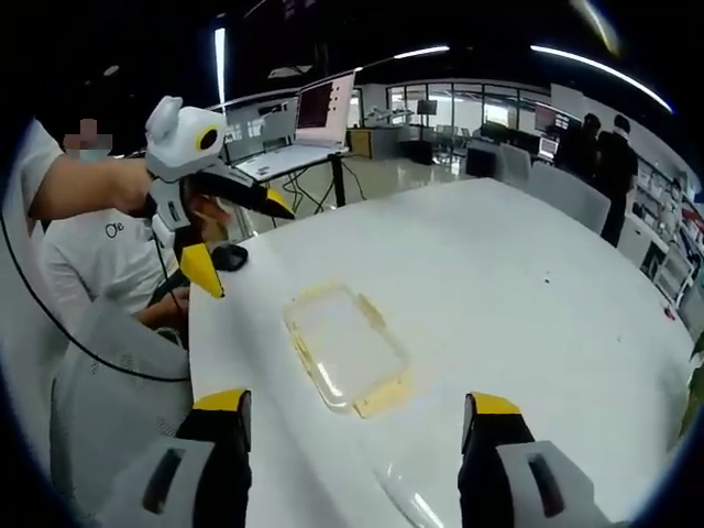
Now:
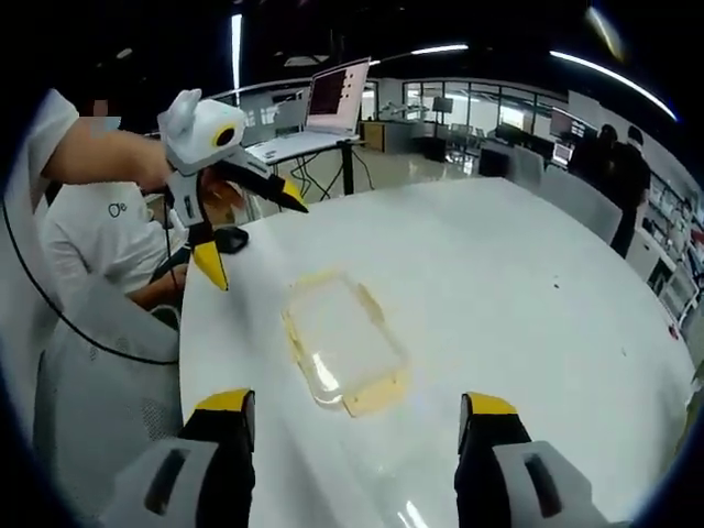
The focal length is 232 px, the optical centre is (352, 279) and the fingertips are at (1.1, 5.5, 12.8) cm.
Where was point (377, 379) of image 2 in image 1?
[384, 382]
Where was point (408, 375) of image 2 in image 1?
[411, 376]
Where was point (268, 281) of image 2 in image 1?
[271, 296]
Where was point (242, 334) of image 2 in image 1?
[249, 349]
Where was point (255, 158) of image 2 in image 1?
[240, 171]
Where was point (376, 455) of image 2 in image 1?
[384, 454]
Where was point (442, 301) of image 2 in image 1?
[439, 305]
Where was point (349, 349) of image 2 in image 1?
[353, 355]
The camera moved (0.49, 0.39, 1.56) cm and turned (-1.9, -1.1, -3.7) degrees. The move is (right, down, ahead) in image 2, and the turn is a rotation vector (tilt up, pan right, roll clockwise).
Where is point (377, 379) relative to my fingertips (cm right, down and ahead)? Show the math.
In image 1: (384, 382)
Lens distortion: small
Corrected for the turn = (384, 382) rotated by (1.9, 1.1, 3.7) degrees = (382, 375)
Disparity in x = 382 - 377 = 5 px, too small to triangulate
Depth by eye ≈ 21.8 cm
Right of the camera ≈ 2.5 cm
Down from the camera ≈ 10.1 cm
Offset = (right, down, depth) - fingertips = (2.5, 10.1, 21.8) - (1.1, 5.5, 12.8) = (1.4, 4.6, 9.0) cm
Between the fingers? no
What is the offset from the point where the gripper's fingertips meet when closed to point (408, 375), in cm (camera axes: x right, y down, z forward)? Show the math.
In image 1: (411, 376)
Lens distortion: small
Corrected for the turn = (411, 376) rotated by (1.9, 1.1, 3.7) degrees = (409, 371)
Disparity in y = 371 - 375 = -4 px, too small to triangulate
Depth by eye ≈ 21.9 cm
Right of the camera ≈ 5.7 cm
Down from the camera ≈ 9.8 cm
Offset = (right, down, depth) - fingertips = (5.7, 9.8, 21.9) - (1.1, 5.5, 12.8) = (4.6, 4.3, 9.1) cm
Between the fingers? no
